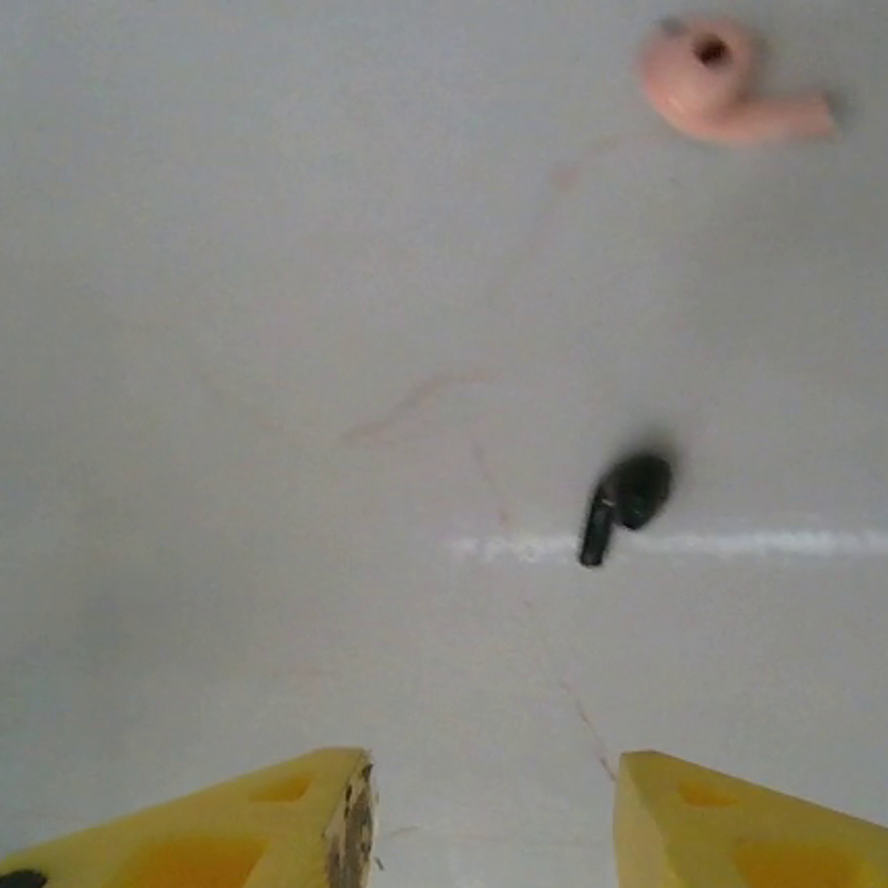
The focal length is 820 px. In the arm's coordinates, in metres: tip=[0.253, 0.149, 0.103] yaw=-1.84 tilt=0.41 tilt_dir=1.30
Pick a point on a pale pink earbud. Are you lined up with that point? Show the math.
Pale pink earbud: pixel (729, 83)
Spot straight below the gripper: (658, 493)
Gap right in the picture ≈ 0.006 m
Gap up in the picture ≈ 0.073 m
Picture right, in the arm's axes = (cos(yaw), sin(yaw)) = (cos(-1.84), sin(-1.84)) = (-0.266, -0.964)
Picture up, in the arm's axes = (-sin(yaw), cos(yaw)) = (0.964, -0.266)
Move = gap right × picture right + gap up × picture up = 0.006 × (-0.266, -0.964) + 0.073 × (0.964, -0.266) = (0.069, -0.025) m
Target = tip + move = (0.253, 0.149) + (0.069, -0.025) = (0.322, 0.124) m
Length of the move = √(0.069² + (-0.025)²) = 0.073 m
Lined up (within 0.02 m)? 0.073 ≥ 0.02, so no
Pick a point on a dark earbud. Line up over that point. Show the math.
Dark earbud: pixel (622, 499)
Spot straight below the gripper: (658, 493)
Gap right in the picture ≈ -0.007 m
Gap up in the picture ≈ -0.002 m
Picture right, in the arm's axes = (cos(yaw), sin(yaw)) = (cos(-1.84), sin(-1.84)) = (-0.266, -0.964)
Picture up, in the arm's axes = (-sin(yaw), cos(yaw)) = (0.964, -0.266)
Move = gap right × picture right + gap up × picture up = -0.007 × (-0.266, -0.964) + (-0.002) × (0.964, -0.266) = (0.000, 0.007) m
Target = tip + move = (0.253, 0.149) + (0.000, 0.007) = (0.253, 0.156) m
Length of the move = √(0.000² + 0.007²) = 0.007 m
Lined up already (within 0.02 m)? 0.007 < 0.02, so yes
